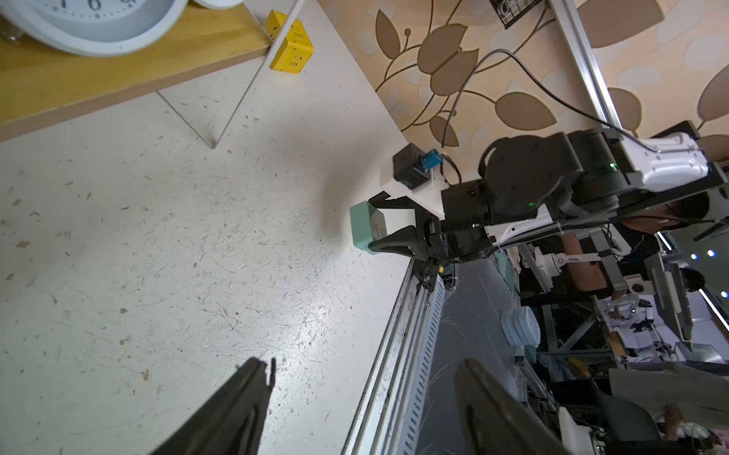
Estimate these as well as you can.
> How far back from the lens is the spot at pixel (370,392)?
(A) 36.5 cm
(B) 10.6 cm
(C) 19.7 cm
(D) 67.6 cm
(A)
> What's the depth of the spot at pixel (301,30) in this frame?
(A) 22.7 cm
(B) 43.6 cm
(B)
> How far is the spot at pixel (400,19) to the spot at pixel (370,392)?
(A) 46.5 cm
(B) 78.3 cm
(B)
